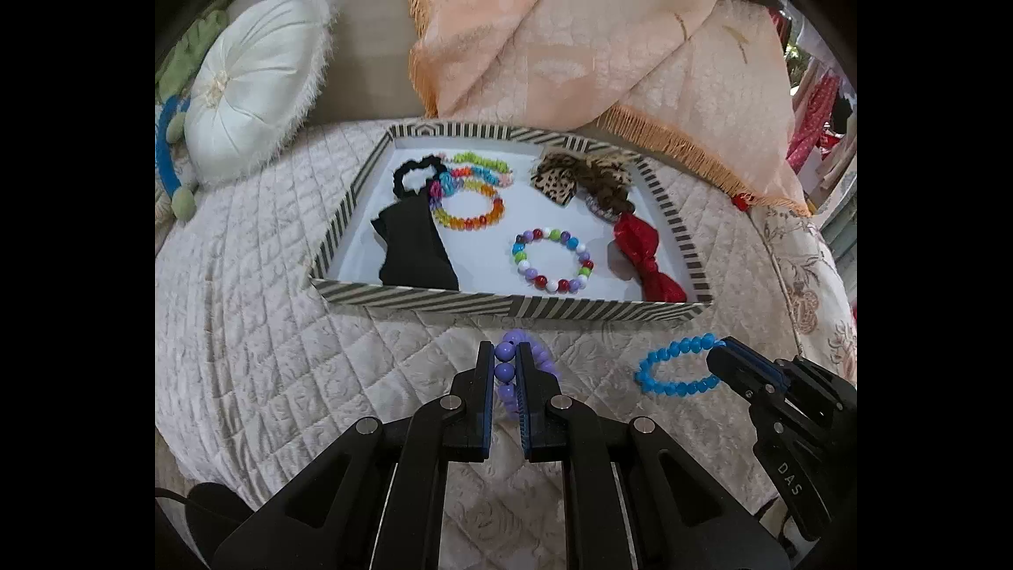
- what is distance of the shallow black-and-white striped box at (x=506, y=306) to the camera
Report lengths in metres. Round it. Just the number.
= 0.19
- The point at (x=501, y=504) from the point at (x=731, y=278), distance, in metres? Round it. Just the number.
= 0.40
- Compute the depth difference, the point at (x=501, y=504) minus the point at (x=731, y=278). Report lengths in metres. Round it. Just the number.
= -0.15
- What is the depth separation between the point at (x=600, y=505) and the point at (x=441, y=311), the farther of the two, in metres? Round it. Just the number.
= 0.16
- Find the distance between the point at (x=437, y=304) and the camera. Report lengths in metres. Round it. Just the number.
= 0.19
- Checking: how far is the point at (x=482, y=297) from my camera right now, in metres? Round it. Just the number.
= 0.18
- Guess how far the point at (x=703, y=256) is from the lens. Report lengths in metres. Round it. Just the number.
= 0.30
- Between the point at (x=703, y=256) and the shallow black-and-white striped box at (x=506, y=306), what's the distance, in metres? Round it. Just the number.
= 0.31
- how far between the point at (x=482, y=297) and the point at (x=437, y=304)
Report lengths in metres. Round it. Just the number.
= 0.04
